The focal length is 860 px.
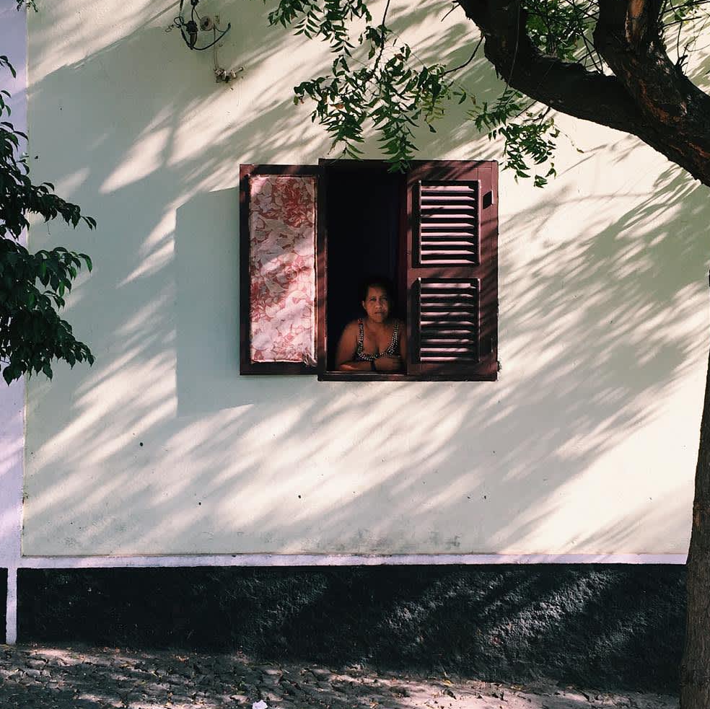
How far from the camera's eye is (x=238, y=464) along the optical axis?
531 centimetres

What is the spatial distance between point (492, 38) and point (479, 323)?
1899 mm

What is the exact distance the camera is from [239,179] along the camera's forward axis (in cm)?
528

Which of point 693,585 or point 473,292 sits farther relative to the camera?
point 473,292

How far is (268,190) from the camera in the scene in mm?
5269

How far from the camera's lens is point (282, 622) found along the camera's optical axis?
526cm

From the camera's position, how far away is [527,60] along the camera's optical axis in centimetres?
395

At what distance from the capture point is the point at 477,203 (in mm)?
5332

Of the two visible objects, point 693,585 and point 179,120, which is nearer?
point 693,585

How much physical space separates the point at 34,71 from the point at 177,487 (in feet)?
8.82

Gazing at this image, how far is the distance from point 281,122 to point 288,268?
90 centimetres

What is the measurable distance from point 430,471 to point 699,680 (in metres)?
2.08

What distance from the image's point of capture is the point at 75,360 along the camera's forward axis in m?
4.31

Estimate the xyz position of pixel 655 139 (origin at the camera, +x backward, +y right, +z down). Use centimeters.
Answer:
(-376, 132, -94)

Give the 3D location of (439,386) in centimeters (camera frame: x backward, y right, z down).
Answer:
(-535, 53, 20)

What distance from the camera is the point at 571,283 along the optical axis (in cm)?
538

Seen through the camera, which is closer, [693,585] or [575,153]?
[693,585]

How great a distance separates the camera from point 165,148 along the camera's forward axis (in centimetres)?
531

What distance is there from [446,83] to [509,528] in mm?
2787

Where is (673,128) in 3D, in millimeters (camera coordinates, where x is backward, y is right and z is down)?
(-3590, 1332, -947)

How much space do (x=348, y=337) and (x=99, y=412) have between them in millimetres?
1645
